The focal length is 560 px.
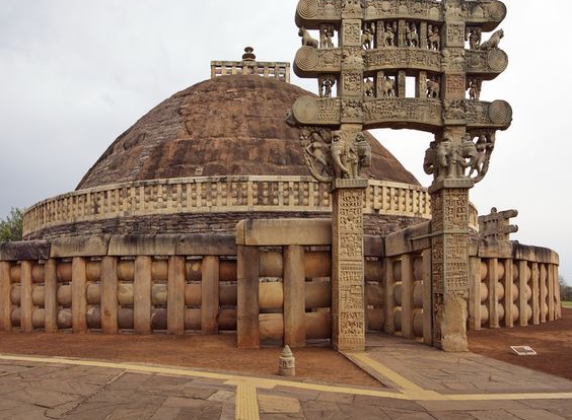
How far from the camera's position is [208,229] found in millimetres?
16758

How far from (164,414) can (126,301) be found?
18.3 feet

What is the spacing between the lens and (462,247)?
9.29m

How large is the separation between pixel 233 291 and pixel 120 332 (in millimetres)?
2142

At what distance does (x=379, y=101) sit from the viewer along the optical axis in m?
9.44

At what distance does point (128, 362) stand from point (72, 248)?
3.64 metres

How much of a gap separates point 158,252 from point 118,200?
878cm

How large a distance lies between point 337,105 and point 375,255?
3.10 m

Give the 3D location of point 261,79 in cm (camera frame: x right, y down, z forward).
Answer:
(-122, -642, 2751)

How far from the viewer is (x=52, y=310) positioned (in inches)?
400

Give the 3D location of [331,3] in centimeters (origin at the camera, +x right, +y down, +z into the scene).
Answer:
(76, -350, 946)

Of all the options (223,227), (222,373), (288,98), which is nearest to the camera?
(222,373)

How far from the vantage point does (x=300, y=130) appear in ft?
31.0

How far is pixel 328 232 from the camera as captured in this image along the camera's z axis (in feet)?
30.8

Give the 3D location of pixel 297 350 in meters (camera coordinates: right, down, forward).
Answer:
(0.17, 2.15, 8.78)

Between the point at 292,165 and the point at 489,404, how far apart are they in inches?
625

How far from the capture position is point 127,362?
276 inches

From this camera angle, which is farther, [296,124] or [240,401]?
[296,124]

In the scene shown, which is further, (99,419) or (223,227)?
(223,227)

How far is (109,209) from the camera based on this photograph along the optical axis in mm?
17865

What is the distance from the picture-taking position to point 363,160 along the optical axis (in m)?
9.20

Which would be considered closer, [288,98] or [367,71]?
[367,71]

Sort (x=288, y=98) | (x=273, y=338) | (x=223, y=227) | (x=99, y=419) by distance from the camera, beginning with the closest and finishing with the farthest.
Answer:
1. (x=99, y=419)
2. (x=273, y=338)
3. (x=223, y=227)
4. (x=288, y=98)
